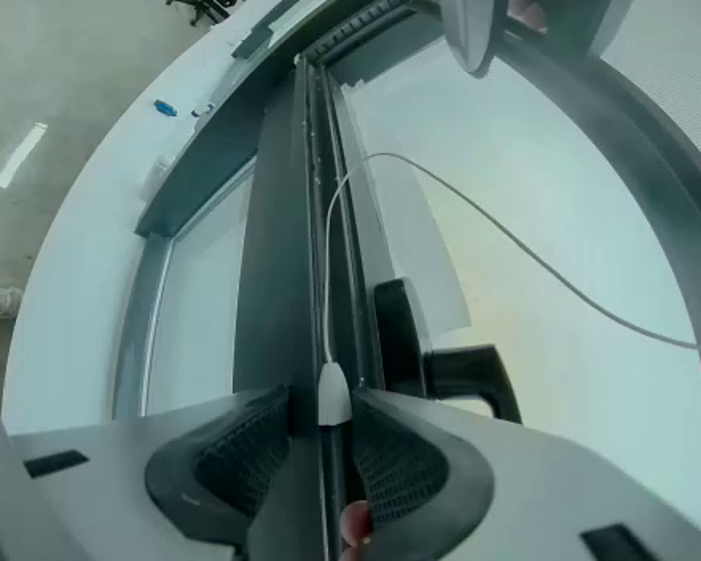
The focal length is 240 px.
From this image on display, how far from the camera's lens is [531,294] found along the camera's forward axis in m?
0.136

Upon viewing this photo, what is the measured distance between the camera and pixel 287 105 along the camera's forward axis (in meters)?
0.244

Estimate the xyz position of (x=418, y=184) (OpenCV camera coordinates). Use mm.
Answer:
(62, -85, 204)

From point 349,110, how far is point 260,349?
0.302 m

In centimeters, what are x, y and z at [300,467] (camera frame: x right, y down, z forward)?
(-2.4, 10.0, 10.8)

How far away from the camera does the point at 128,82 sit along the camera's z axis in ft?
2.220

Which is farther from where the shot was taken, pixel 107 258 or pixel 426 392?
pixel 107 258

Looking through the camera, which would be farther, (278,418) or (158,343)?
(158,343)

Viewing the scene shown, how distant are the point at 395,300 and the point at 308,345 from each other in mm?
57

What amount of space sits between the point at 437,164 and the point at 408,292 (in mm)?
129

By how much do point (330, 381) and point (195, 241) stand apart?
596mm

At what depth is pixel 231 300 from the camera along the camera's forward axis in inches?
14.89

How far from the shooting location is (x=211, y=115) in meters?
0.347

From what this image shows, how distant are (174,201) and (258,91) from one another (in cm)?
37.4

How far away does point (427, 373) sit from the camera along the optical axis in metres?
0.123

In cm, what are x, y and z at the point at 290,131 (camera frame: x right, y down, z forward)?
(-5.6, -14.8, 20.9)

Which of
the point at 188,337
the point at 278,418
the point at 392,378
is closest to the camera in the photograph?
the point at 278,418

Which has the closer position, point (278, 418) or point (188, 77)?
point (278, 418)

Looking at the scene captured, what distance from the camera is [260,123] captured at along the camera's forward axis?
0.371 m

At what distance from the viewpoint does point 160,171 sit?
0.531 meters

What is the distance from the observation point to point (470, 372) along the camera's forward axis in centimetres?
11.3

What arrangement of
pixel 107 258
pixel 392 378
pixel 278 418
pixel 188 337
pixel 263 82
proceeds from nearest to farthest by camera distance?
1. pixel 278 418
2. pixel 392 378
3. pixel 263 82
4. pixel 188 337
5. pixel 107 258

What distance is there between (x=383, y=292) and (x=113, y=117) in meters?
1.377
